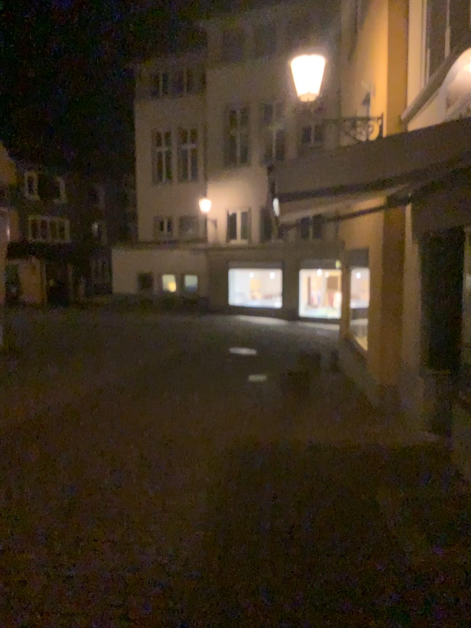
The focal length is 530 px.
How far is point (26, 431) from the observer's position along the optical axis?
4.92 metres

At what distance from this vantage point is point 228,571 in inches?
116

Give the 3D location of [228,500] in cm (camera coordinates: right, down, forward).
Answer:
(-5, 143, 391)

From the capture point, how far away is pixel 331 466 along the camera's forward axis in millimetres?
4652

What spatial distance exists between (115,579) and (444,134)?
301cm

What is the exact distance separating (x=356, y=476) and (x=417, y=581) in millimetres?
1600

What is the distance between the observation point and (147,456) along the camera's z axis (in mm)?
4656

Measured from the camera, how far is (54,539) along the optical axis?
315 centimetres

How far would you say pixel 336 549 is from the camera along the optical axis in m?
3.19

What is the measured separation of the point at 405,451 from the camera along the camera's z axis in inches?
193

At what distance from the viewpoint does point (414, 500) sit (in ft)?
12.7

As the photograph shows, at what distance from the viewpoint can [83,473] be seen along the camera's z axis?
4.19 meters

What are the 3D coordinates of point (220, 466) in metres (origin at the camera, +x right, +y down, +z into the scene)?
(-0.12, 1.39, 4.62)

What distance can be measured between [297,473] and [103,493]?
64.2 inches

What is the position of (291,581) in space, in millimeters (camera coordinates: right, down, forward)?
(310, 1479, 2854)
